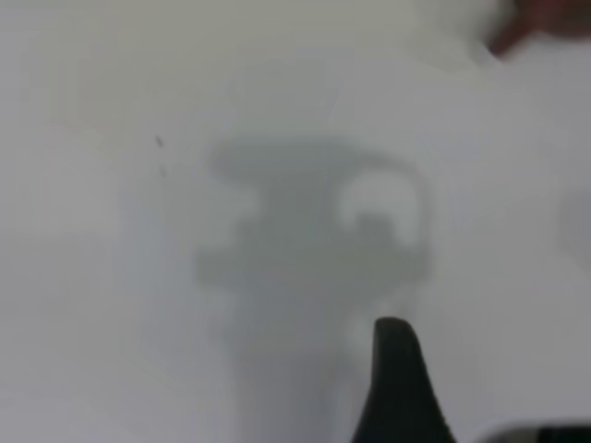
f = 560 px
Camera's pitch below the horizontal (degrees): 84°
